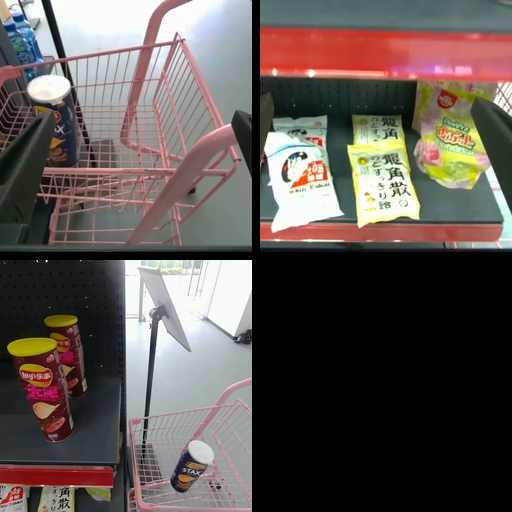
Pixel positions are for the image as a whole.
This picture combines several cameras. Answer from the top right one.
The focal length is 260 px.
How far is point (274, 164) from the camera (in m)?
0.52
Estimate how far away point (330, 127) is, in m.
0.65
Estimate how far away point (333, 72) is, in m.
0.21
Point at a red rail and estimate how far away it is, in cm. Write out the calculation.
Pixel: (355, 52)
Edges: (354, 78), (356, 30)
Size in the image = sqrt((356 - 354)^2 + (78 - 30)^2) = 48 px
Real size ≈ 3.8 cm
Distance = focal length * real size / size in the image = 260 * 3.8 / 48 = 20.6 cm
